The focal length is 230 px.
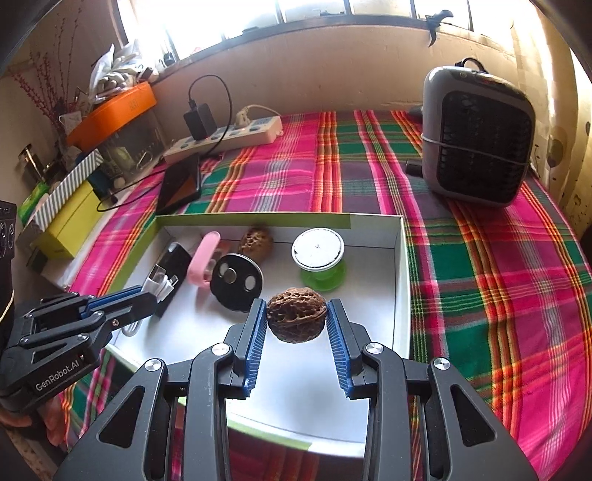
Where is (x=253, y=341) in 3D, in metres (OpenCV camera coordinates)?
(-0.017, 0.038, 0.086)

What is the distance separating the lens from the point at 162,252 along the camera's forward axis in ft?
0.741

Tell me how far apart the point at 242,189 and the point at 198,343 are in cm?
18.3

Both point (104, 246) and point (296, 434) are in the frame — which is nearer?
point (296, 434)

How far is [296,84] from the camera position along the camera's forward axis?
397mm

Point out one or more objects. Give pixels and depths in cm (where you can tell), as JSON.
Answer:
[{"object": "grey heater", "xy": [477, 135]}, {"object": "brown walnut", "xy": [296, 319], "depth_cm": 10.7}]

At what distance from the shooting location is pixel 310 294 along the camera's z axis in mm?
112

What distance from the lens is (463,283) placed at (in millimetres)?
137

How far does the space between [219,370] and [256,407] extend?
0.235ft

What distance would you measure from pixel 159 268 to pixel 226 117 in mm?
463

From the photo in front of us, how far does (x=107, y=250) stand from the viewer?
10.58 inches

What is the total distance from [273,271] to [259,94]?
44.3cm

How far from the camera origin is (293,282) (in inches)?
6.68

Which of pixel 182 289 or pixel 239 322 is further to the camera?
pixel 182 289

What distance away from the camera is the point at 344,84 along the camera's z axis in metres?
0.378

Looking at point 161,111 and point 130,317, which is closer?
point 130,317

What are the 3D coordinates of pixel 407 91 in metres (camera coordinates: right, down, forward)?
(0.237, -0.331, 0.351)

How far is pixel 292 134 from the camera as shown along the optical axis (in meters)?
0.358
